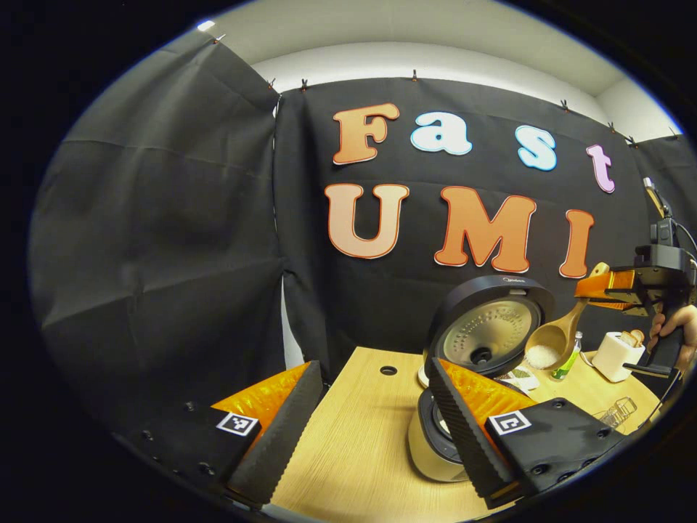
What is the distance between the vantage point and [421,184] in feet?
2.519

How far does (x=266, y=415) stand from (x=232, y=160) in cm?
88.6

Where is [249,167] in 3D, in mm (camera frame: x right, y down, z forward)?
(-402, -422, 797)

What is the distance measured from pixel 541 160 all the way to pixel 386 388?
3.611 feet

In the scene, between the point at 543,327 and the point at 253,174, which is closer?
the point at 543,327

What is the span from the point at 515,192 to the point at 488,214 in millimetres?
158

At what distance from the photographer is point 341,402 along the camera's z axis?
20.18 inches

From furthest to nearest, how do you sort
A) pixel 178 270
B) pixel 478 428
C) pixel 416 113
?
pixel 416 113 → pixel 178 270 → pixel 478 428

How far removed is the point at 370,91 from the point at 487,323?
1.099 metres

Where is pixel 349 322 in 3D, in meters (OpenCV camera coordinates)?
(0.001, 0.304, 0.995)

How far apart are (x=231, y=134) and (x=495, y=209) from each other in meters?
1.021

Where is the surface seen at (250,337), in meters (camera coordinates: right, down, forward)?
(-0.388, 0.328, 0.802)

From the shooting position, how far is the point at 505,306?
11.77 inches

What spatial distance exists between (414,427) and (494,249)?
0.693 metres

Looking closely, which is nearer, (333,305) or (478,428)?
(478,428)

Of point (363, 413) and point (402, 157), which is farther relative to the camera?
point (402, 157)

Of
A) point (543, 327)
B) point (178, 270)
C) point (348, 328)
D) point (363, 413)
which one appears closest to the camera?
point (543, 327)

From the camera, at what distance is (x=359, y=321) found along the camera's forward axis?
37.72 inches

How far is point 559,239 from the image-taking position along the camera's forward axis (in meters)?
0.611

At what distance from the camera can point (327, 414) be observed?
0.455 meters

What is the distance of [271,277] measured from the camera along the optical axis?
3.071ft

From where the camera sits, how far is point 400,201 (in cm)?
80.0

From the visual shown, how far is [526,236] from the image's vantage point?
66.0cm
